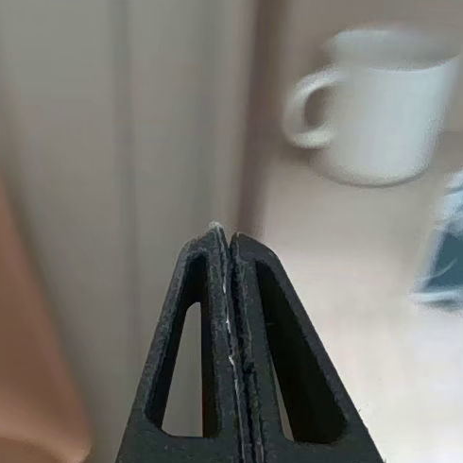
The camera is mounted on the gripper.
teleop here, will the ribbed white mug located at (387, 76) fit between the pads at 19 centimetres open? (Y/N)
Y

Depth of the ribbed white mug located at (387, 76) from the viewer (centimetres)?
I'd say 43.6 centimetres.

